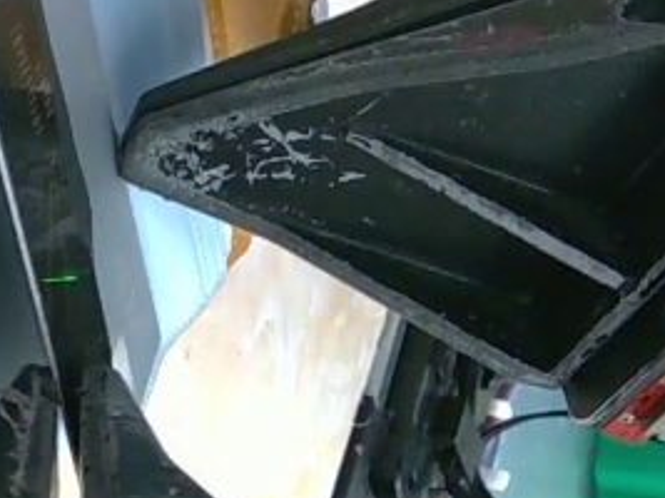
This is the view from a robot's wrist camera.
- How much deeper does the spot at pixel (327,165) sit in the image than the spot at pixel (43,65)? Measure in centimetres.
= 3.3
- How much deeper does the spot at pixel (442,267) sit in the image than the spot at pixel (46,120)? Measure in centimetres.
= 4.8
- How much deeper does the spot at pixel (459,476) sit in the image than the spot at pixel (526,195)? Measure in centimetres.
= 21.8
